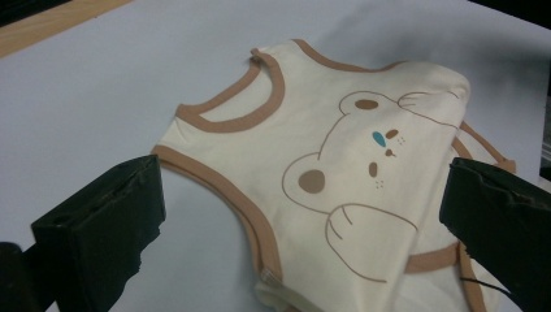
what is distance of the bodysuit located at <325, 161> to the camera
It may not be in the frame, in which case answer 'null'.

23.8 centimeters.

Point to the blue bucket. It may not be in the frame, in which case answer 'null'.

null

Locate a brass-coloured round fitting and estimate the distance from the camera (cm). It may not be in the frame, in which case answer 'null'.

null

